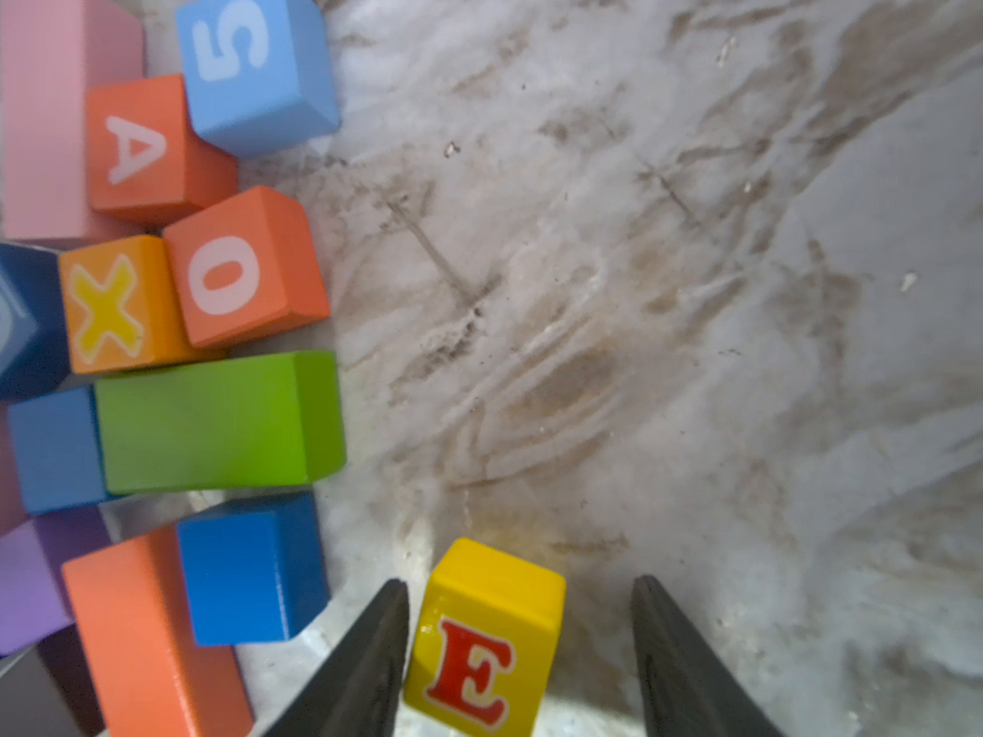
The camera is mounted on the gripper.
> Estimate the actual length of the long green block at (235,421). (in millimetres) Digits only.
61
